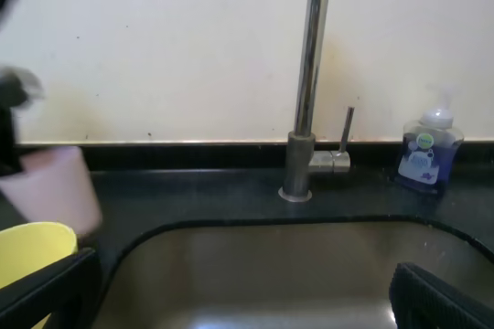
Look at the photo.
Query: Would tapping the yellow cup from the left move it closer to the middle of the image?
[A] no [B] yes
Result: B
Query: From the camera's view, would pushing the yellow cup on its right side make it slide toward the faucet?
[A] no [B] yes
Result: A
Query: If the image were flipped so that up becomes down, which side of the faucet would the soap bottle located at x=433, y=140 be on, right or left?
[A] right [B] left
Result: A
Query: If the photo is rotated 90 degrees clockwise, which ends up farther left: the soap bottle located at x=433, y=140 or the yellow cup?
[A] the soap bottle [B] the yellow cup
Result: B
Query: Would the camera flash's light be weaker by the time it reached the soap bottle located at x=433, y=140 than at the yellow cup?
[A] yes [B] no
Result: A
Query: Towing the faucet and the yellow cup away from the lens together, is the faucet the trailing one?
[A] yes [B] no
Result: B
